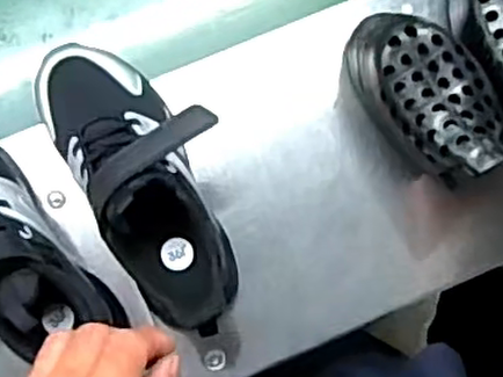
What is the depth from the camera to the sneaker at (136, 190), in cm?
52.4
